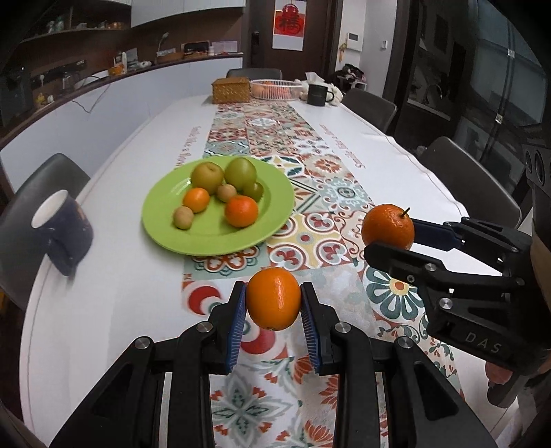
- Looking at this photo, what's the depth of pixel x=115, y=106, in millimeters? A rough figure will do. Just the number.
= 912
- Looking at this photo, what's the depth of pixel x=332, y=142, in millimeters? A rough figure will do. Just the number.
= 488
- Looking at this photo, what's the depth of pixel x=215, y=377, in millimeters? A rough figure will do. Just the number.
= 149
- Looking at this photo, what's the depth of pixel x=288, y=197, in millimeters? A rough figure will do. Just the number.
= 287
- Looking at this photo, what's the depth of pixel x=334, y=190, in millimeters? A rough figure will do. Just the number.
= 341
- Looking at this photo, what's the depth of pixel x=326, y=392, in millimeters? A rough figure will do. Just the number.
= 143
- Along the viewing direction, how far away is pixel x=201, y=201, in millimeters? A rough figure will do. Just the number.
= 266
